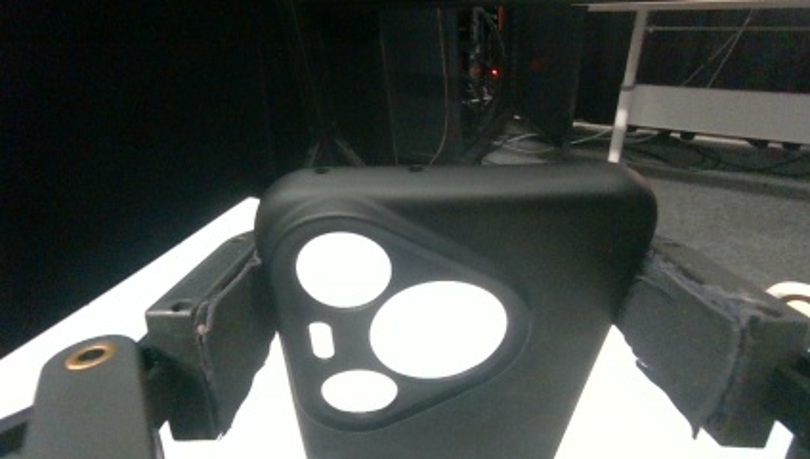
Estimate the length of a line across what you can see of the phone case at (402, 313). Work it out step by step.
Real span ≈ 7.0 cm
Endpoints: (277, 316), (617, 308)
Span in the image = √((617 - 277)² + (316 - 308)²) = 340 px
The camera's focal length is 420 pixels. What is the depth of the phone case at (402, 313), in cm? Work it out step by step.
Depth = focal length · real span / span in the image = 420 · 7.0 / 340 = 8.6 cm
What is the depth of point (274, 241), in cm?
7.6
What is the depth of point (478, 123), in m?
1.82
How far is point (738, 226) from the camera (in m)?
1.40
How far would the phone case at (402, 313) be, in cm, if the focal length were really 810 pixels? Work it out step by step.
Depth = focal length · real span / span in the image = 810 · 7.0 / 340 = 16.7 cm
